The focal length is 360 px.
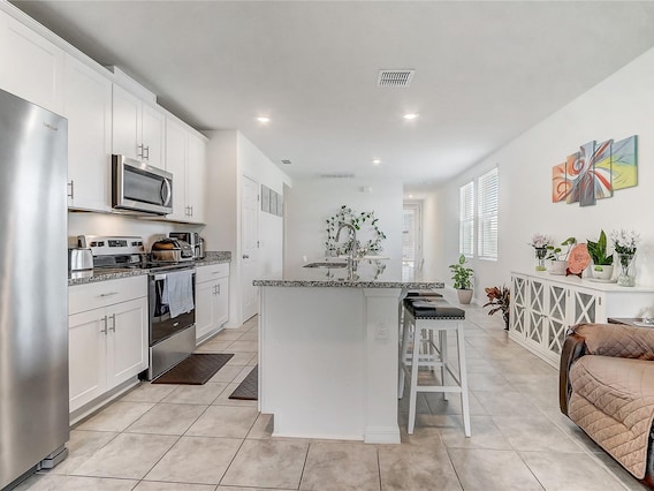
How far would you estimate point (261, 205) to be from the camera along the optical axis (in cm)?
581

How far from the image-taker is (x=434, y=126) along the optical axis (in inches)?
168

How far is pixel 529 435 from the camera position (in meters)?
2.10

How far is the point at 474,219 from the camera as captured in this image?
22.0 feet

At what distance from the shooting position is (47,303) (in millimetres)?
1755

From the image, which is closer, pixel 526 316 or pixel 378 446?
pixel 378 446

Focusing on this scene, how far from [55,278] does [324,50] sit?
86.6 inches

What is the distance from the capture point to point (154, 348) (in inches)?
118

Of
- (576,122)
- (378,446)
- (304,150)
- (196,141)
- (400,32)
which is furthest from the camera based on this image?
(304,150)

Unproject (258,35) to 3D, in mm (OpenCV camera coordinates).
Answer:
(-460, -1420, 2431)

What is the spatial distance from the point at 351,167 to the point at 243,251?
10.2 ft

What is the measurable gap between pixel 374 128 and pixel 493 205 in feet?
8.80

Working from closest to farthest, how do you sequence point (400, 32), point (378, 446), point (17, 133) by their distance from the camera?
point (17, 133)
point (378, 446)
point (400, 32)

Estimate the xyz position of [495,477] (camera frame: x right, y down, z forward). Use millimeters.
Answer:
(821, 1128, 1717)

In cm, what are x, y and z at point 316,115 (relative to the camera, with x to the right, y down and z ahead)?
(-12, -145, 401)

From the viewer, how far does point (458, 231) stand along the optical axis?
7.81m

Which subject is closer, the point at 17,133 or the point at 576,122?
the point at 17,133

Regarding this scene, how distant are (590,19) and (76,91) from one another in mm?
3373

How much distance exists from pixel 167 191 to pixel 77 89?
1.18 metres

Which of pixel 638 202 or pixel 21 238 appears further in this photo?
pixel 638 202

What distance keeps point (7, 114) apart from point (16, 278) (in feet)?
2.32

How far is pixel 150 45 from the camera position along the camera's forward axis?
2.59 m

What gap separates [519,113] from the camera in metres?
3.81
